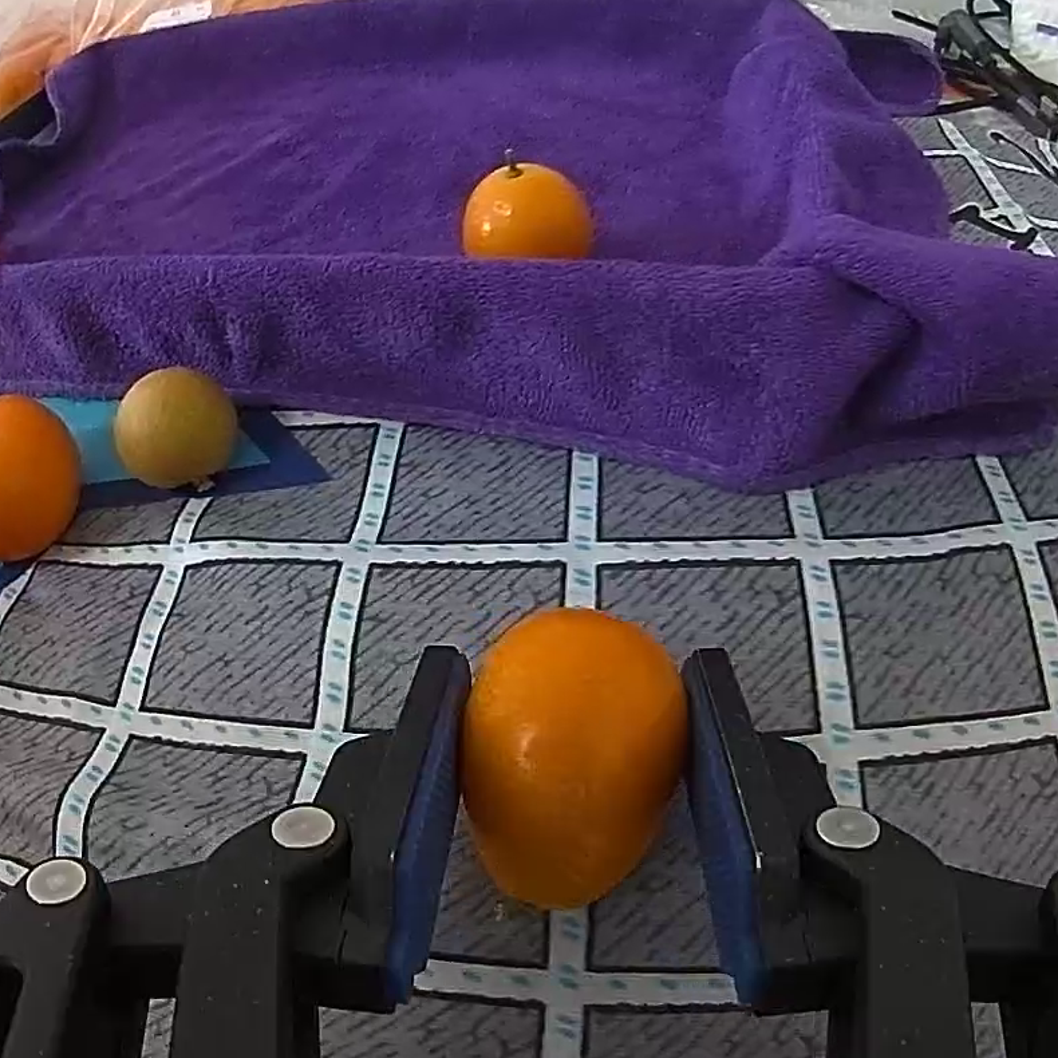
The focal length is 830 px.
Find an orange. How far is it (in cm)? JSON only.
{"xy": [576, 701], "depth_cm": 9.8}
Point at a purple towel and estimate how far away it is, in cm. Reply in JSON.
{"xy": [241, 193], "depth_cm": 25.1}
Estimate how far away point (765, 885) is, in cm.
7.1
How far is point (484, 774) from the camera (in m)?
0.097
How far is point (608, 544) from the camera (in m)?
0.153
